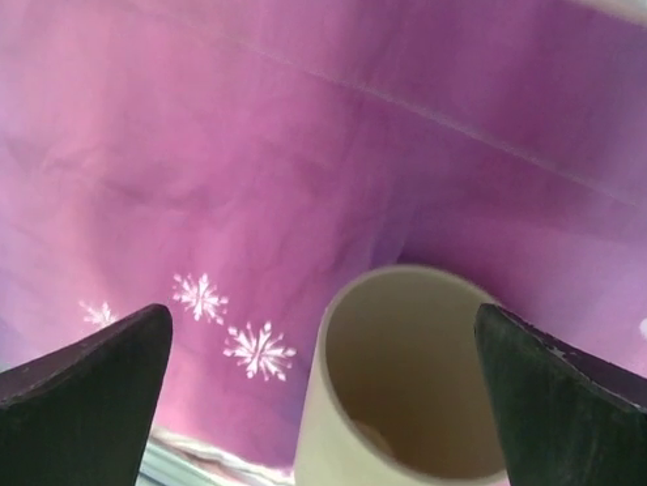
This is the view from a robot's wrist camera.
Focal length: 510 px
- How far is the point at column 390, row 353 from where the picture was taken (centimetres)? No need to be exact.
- 22 centimetres
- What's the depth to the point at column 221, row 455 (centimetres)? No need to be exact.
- 38 centimetres
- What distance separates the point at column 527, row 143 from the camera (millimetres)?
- 165 millimetres
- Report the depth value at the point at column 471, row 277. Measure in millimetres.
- 204 millimetres
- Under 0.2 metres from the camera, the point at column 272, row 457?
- nope
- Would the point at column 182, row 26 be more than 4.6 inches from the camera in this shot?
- yep
